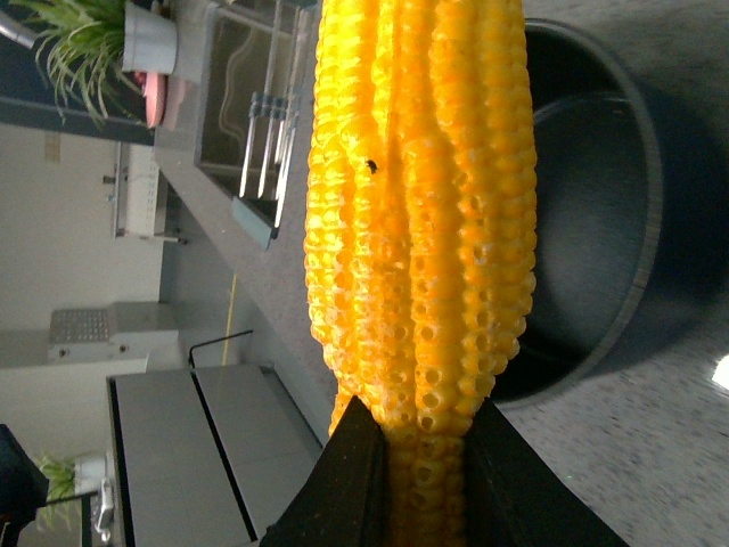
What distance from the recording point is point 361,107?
0.080 m

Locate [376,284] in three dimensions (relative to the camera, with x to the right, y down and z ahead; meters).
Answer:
(0.002, 0.001, 0.078)

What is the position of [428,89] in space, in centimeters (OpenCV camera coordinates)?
(1.1, -3.2, 7.7)

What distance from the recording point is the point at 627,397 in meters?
0.224

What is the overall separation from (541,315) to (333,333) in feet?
0.681

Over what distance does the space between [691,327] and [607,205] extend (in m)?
0.069

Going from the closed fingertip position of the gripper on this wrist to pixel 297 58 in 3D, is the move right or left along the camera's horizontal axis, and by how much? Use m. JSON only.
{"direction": "left", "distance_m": 0.098}

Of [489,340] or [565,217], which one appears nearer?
[489,340]

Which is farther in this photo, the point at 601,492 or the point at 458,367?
the point at 601,492

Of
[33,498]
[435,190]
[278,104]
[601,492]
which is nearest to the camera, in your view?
[435,190]

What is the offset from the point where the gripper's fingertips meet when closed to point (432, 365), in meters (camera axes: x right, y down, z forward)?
(0.004, -0.008, -0.023)

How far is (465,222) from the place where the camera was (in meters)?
0.077

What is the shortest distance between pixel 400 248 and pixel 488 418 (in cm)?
3.3

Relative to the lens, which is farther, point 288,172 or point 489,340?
point 288,172

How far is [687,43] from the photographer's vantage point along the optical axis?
0.664ft

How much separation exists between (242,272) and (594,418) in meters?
0.596

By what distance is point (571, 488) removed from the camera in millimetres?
247

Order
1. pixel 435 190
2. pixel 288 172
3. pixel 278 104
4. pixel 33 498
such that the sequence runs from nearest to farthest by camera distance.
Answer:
1. pixel 435 190
2. pixel 33 498
3. pixel 288 172
4. pixel 278 104

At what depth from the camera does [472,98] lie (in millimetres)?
78

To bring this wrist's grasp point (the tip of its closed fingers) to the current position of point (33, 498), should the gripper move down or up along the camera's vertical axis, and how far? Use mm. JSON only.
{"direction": "down", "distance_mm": 127}

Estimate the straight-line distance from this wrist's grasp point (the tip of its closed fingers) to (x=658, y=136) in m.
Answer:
0.116

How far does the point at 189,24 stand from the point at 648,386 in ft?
4.231

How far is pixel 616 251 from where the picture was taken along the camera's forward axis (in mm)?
226

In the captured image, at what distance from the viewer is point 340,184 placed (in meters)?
0.081

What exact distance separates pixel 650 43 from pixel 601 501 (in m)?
0.229

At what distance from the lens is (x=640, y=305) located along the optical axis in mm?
146

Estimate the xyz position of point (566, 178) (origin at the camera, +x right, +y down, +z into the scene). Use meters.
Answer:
(0.111, -0.055, 0.248)
